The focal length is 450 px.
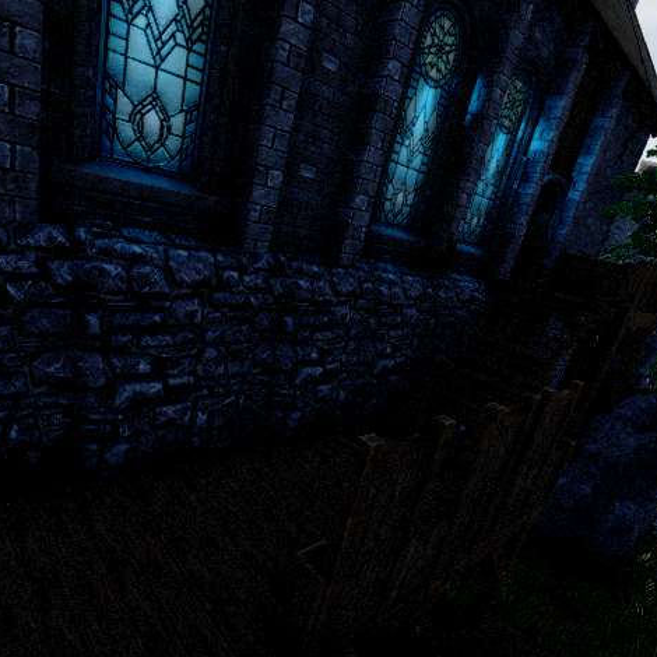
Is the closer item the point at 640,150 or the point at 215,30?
the point at 215,30

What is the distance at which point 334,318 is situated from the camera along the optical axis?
7691 millimetres

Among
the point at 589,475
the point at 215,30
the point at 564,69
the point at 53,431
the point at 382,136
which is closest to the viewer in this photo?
the point at 53,431

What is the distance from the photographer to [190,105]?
5.67 metres

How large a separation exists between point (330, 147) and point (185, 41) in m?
2.63

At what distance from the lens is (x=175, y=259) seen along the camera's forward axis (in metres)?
5.58

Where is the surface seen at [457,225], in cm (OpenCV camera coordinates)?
(268, -212, 979)

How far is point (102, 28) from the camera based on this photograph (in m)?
4.79

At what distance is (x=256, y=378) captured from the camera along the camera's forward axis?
22.6ft

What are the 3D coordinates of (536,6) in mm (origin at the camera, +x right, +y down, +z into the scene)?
(4134, -6441, 9798)

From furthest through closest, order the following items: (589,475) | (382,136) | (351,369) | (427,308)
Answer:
(589,475), (427,308), (351,369), (382,136)

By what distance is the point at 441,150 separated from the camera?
924cm

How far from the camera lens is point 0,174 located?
163 inches

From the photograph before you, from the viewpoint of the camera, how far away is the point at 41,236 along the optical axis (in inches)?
183

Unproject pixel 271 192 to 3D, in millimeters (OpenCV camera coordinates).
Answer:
(-804, -1869, 6309)

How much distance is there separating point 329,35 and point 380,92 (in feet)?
3.57

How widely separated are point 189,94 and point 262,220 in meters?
1.74

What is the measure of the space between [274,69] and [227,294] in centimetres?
288

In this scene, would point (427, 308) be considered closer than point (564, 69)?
Yes

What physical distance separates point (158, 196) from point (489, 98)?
22.5 ft

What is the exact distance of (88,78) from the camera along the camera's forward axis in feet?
15.6

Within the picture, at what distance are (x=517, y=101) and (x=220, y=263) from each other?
8.37 m

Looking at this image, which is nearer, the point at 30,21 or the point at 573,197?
the point at 30,21
